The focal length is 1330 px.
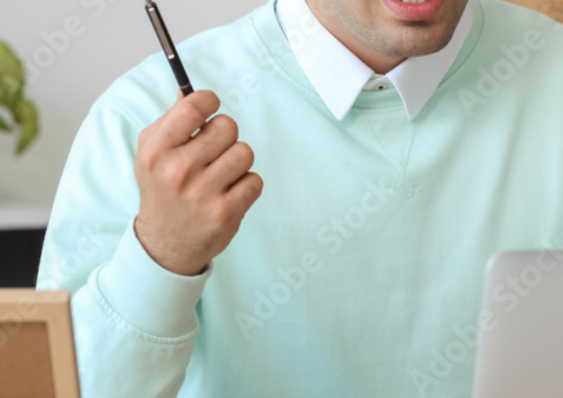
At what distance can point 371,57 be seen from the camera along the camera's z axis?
1.59m

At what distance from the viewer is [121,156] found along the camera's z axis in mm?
1513

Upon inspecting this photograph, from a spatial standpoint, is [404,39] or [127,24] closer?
[404,39]

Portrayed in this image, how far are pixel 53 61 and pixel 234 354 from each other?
4.86 ft

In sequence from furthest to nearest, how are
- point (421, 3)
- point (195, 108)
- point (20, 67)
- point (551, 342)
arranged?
1. point (20, 67)
2. point (421, 3)
3. point (195, 108)
4. point (551, 342)

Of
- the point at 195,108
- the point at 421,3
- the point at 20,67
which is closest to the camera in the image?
the point at 195,108

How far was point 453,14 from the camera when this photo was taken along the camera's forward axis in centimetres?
151

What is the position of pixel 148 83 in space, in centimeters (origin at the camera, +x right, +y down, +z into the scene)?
(-16, -14, 158)

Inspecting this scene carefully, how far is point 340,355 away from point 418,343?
91mm

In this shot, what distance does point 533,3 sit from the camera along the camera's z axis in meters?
2.67

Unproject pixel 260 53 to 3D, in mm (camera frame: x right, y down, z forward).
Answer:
(-25, -177, 1612)

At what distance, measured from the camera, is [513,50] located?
5.48ft

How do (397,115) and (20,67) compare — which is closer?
(397,115)

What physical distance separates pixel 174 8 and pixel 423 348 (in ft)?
5.04

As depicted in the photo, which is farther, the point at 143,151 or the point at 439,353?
the point at 439,353

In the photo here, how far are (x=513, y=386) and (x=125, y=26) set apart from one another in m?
2.14

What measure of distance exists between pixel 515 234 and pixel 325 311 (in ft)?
0.82

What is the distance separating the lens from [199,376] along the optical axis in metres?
1.55

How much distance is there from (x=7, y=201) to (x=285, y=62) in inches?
55.8

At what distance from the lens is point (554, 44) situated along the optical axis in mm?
1684

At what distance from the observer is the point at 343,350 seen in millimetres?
1549

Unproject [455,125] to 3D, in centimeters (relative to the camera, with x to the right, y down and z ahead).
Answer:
(21, -9, 160)

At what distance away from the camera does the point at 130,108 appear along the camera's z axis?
5.09 feet
